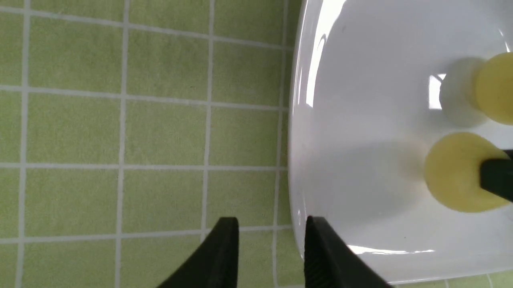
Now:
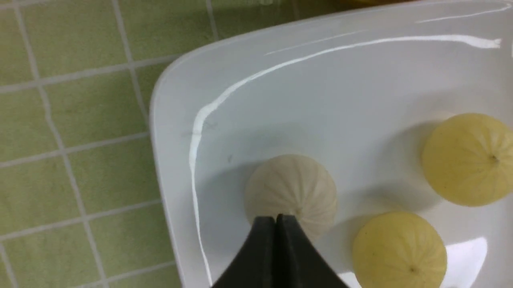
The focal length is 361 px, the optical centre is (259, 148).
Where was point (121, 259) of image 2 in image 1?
[229, 89]
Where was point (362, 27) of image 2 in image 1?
out of view
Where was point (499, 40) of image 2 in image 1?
out of view
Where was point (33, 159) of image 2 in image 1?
out of view
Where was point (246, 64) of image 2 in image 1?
out of view
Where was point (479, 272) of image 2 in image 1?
hidden
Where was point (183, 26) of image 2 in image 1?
out of view
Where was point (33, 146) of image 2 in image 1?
out of view
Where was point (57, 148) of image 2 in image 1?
out of view
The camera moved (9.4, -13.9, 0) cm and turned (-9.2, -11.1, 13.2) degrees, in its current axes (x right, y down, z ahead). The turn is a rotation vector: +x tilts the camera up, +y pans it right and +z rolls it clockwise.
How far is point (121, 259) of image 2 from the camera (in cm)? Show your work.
In image 1: (229, 89)
Lens distortion: small
With the camera's turn undone = (229, 89) rotated by (9.2, 11.1, -13.2) degrees = (279, 28)
Parallax in y = 28 − 259 = -231 px
Pixels from centre = 28 − 148 = -120 px
Depth = (focal length × move down − pixels from centre × move ahead) ÷ parallax = (361 × (-13.9) − (-120) × 0) ÷ (-231) = (-5017.9 − 0) ÷ (-231) = -5017.9 ÷ (-231) = 21.7 cm
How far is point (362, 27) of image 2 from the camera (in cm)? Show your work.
In image 1: out of view, so can't triangulate
Estimated depth ≈ 20.0 cm
